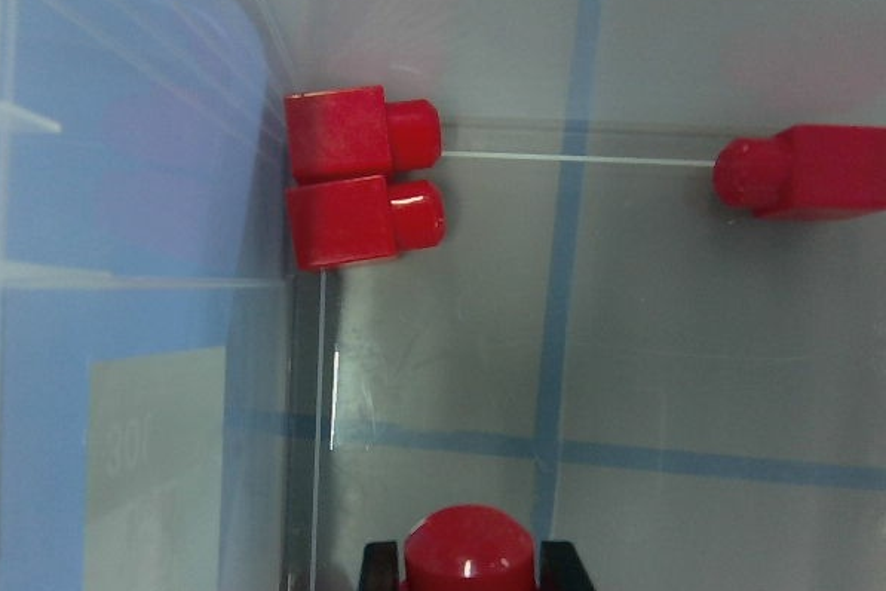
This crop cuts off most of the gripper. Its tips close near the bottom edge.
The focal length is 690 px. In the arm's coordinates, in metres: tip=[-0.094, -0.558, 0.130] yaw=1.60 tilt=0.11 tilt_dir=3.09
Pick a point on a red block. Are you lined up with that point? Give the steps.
Red block: pixel (812, 171)
Where the gripper would land: (444, 471)
Offset right in the image ≈ 0.136 m
Offset up in the image ≈ 0.115 m
Image right, in the arm's axes = (cos(yaw), sin(yaw)) = (cos(1.60), sin(1.60)) = (-0.029, 1.000)
Image up, in the arm's axes = (-sin(yaw), cos(yaw)) = (-1.000, -0.029)
Move = offset right × image right + offset up × image up = 0.136 × (-0.029, 1.000) + 0.115 × (-1.000, -0.029) = (-0.119, 0.133) m
Target = tip + move = (-0.094, -0.558) + (-0.119, 0.133) = (-0.213, -0.425) m
Distance to move = √((-0.119)² + 0.133²) = 0.178 m
Lined up (within 0.02 m)? 0.178 ≥ 0.02, so no
